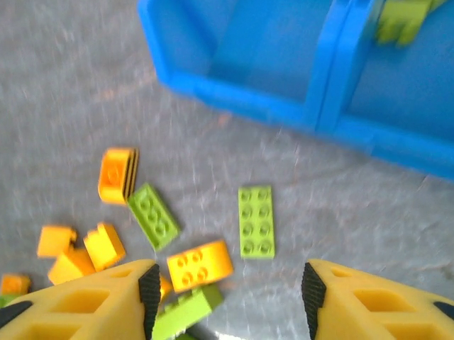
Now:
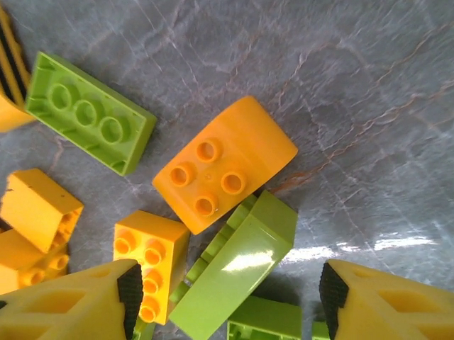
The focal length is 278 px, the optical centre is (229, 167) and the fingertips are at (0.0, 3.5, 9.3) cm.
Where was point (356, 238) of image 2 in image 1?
[244, 322]
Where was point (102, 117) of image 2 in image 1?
[158, 219]
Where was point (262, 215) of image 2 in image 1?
[207, 294]
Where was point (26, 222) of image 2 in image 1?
[94, 250]
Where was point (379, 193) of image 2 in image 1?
[259, 305]
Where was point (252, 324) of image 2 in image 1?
out of view
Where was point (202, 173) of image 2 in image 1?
[190, 265]
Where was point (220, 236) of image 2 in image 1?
[186, 296]
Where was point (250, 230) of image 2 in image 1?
[199, 297]
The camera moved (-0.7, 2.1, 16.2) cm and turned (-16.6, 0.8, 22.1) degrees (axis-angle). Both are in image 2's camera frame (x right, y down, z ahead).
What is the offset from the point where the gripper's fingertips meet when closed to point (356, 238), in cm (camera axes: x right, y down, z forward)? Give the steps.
In image 1: (244, 322)
Lens distortion: small
Without the rotation = (244, 322) rotated by (16.6, -0.8, -22.1) degrees = (276, 216)
Shift in x = 276 - 356 = -80 px
Pixels from centre = 276 - 229 = 47 px
Depth = (focal length * move right - pixels from centre * move ahead) / shift = (278 * (-0.7) - 47 * 16.2) / (-80) = (-194.6 - 761.4) / (-80) = -956 / (-80) = 11.9 cm
Right of the camera = (x - centre x) * depth / focal length = (356 - 229) * 11.9 / 278 = 5.4 cm
Down from the camera = (y - centre y) * depth / focal length = (238 - 167) * 11.9 / 278 = 3.0 cm
Offset = (right, down, depth) - fingertips = (5.4, 3.0, 11.9) - (0.0, 3.5, 9.3) = (5.4, -0.5, 2.6) cm
If I closed now, would that point be between the fingertips? no
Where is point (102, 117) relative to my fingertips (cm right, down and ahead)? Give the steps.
In image 1: (158, 219)
Lens distortion: small
Without the rotation = (158, 219) rotated by (16.6, -0.8, -22.1) degrees = (165, 163)
Shift in x = 165 - 102 = 63 px
Pixels from centre = 165 - 229 = -64 px
Depth = (focal length * move right - pixels from centre * move ahead) / shift = (278 * (-0.7) - (-64) * 16.2) / 63 = (-194.6 - (-1036.8)) / 63 = 842.2 / 63 = 13.4 cm
Right of the camera = (x - centre x) * depth / focal length = (102 - 229) * 13.4 / 278 = -6.1 cm
Down from the camera = (y - centre y) * depth / focal length = (117 - 167) * 13.4 / 278 = -2.4 cm
Offset = (right, down, depth) - fingertips = (-6.1, -2.4, 13.4) - (0.0, 3.5, 9.3) = (-6.1, -5.9, 4.1) cm
If I closed now, would that point be between the fingertips? no
